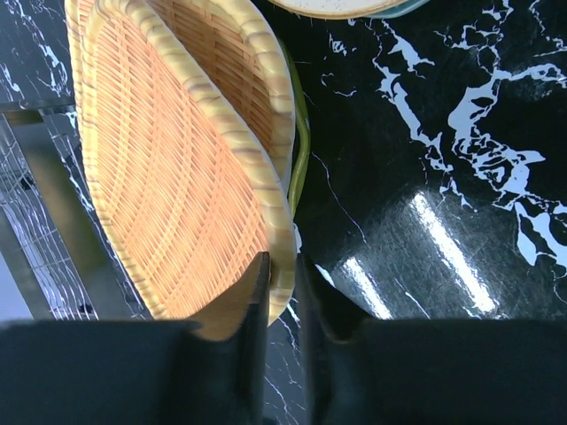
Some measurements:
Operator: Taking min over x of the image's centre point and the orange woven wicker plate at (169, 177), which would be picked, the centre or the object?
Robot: the object
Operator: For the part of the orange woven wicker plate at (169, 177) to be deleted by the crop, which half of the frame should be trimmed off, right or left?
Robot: left
